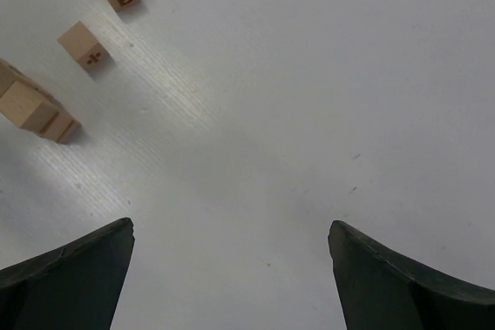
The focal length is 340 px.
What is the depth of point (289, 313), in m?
0.369
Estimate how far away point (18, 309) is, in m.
0.075
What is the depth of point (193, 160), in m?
0.366
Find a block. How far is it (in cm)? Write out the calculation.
Pixel: (79, 42)
Edges: (72, 56), (94, 37)
Size in pixels = sqrt((94 - 72)^2 + (56 - 37)^2) = 29 px
True size ≈ 2.8 cm
Depth = focal length * true size / size in pixels = 340 * 2.8 / 29 = 32.8 cm
